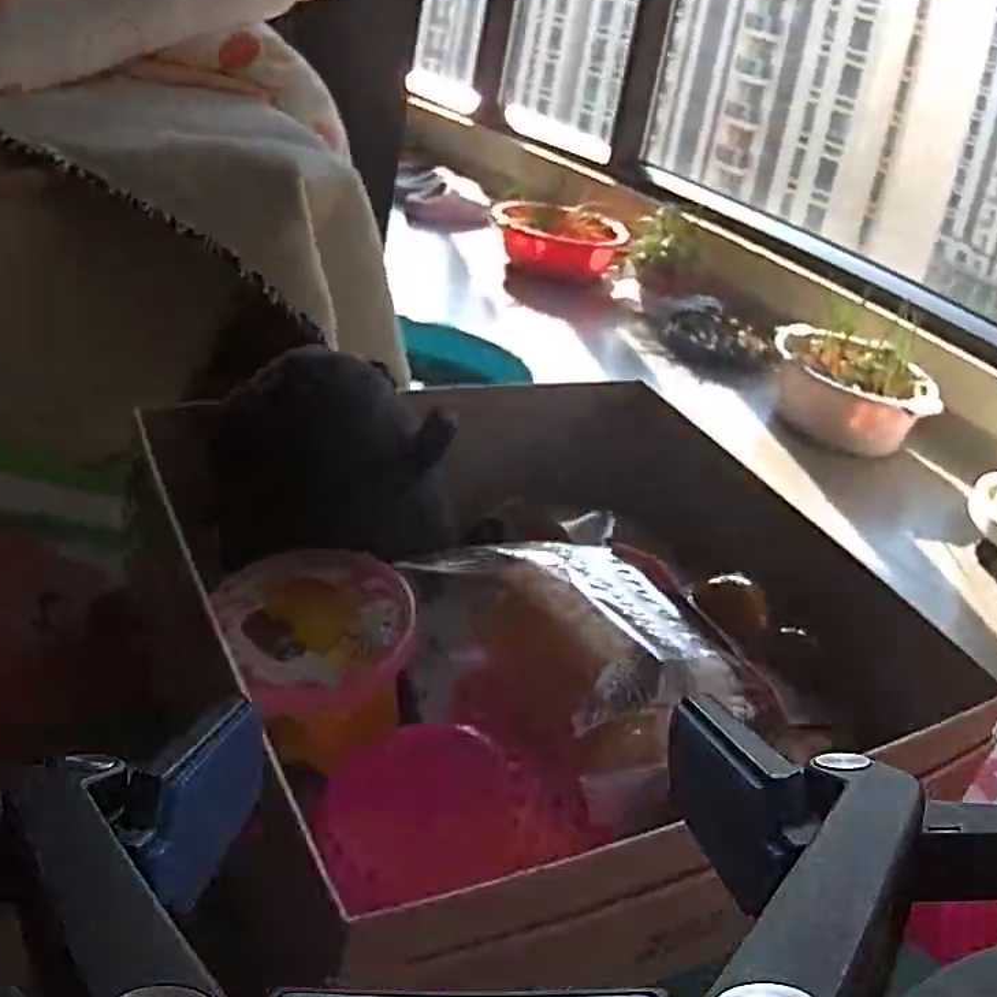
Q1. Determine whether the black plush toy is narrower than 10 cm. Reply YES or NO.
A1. YES.

